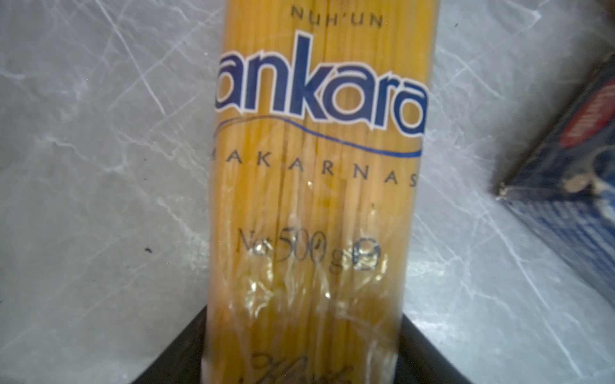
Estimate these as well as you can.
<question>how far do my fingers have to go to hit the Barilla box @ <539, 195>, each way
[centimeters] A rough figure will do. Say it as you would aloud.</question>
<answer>Nine centimetres to the right, then five centimetres up, then one centimetre forward.</answer>
